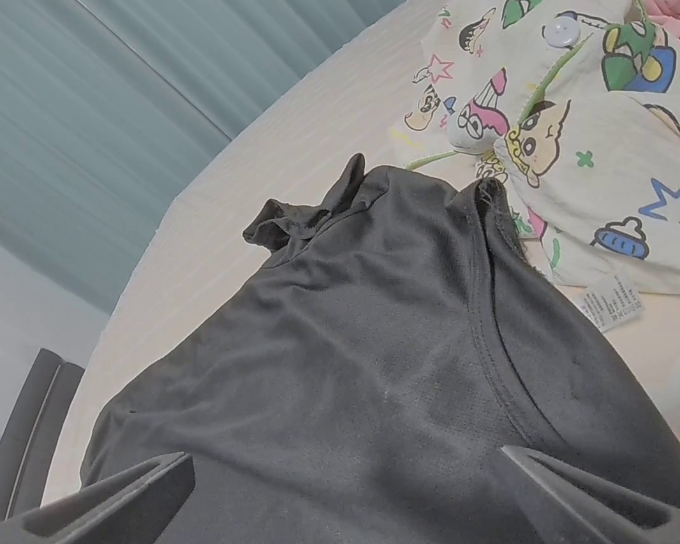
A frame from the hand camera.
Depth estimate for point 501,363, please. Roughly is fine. 13 centimetres
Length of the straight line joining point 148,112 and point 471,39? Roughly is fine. 161 centimetres
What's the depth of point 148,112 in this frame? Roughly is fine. 135 centimetres
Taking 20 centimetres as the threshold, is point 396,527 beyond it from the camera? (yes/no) No
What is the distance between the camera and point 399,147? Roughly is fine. 29 centimetres
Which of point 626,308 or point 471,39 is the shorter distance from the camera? Point 626,308
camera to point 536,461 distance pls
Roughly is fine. 7 centimetres
